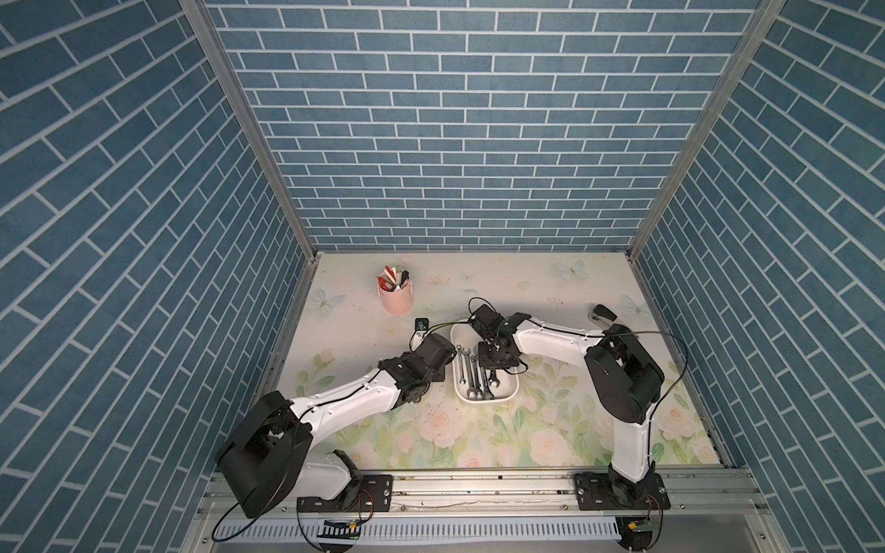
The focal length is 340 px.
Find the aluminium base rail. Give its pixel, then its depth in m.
(488, 490), 0.766 m
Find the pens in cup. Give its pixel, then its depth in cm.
(394, 278), 103.2 cm
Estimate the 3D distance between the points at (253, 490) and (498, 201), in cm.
93.8
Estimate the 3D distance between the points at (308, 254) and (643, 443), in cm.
115.4
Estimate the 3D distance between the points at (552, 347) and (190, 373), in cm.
73.8
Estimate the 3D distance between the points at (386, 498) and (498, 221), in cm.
85.2
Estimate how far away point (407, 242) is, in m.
1.240
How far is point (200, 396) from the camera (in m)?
0.732
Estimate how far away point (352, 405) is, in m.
0.513
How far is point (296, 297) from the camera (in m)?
1.162
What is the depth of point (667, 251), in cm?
108.4
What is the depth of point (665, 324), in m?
1.100
